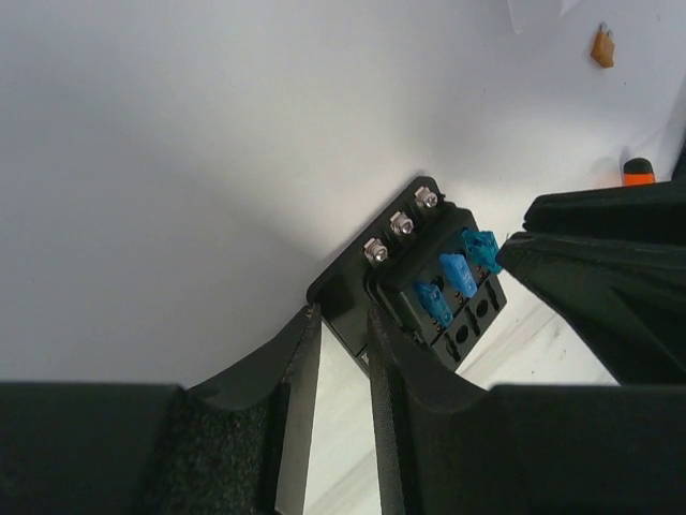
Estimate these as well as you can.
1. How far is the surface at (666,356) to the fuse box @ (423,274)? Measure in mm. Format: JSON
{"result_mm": 75}
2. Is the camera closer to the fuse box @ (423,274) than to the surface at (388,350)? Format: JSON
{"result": false}
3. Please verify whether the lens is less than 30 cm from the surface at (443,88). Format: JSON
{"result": true}
